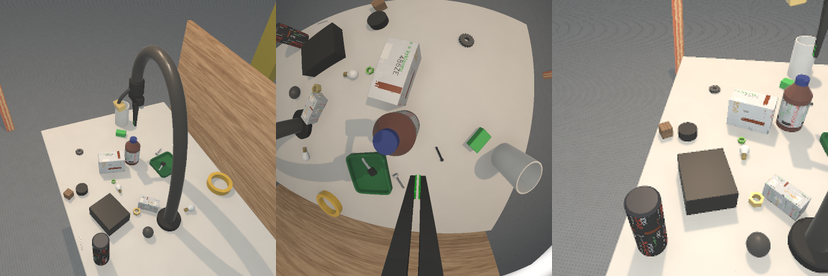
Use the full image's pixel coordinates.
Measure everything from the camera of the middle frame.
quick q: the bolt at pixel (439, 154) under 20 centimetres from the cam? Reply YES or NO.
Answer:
NO
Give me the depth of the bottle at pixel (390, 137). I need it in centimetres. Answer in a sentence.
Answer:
The bottle at pixel (390, 137) appears at a camera distance of 15 centimetres.
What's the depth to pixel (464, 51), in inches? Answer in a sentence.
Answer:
Pixel (464, 51) sits 9 inches from the camera.
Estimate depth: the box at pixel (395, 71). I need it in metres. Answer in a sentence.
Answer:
The camera is separated from the box at pixel (395, 71) by 0.18 metres.
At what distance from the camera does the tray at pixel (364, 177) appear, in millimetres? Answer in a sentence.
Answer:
Relative to the camera, the tray at pixel (364, 177) sits at a depth of 319 millimetres.
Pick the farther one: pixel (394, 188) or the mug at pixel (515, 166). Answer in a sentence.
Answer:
Between pixel (394, 188) and the mug at pixel (515, 166), the one lying at greater depth is pixel (394, 188).
